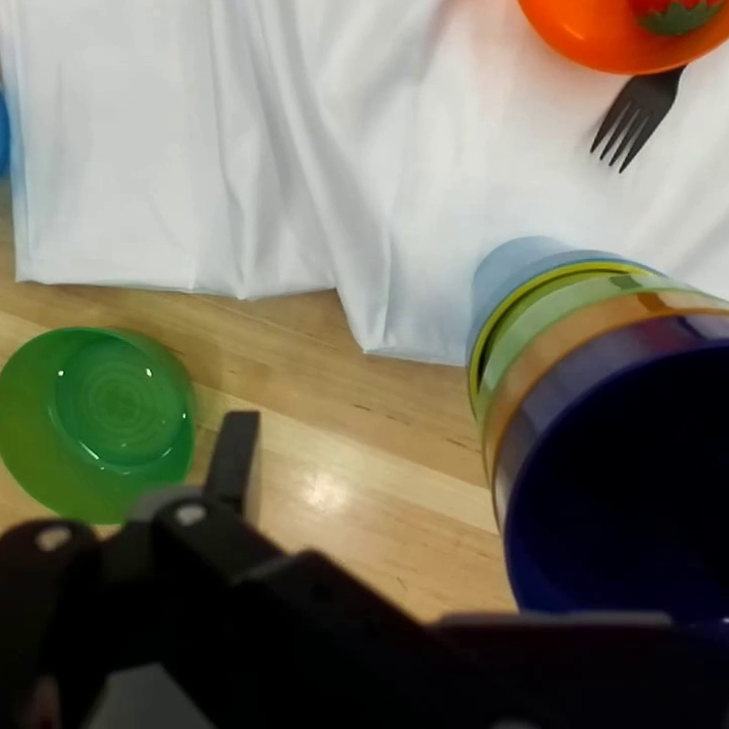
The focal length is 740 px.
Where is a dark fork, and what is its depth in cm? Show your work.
Position in the image: (636, 115)
Edges: (616, 96), (659, 124)
Apparent size = sqrt((659 - 616)^2 + (124 - 96)^2) = 51 px
Real size: about 2.6 cm
Depth = focal length * real size / apparent size = 740 * 2.6 / 51 = 37.7 cm
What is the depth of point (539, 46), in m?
0.37
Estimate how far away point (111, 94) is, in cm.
40.9
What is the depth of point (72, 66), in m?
0.41
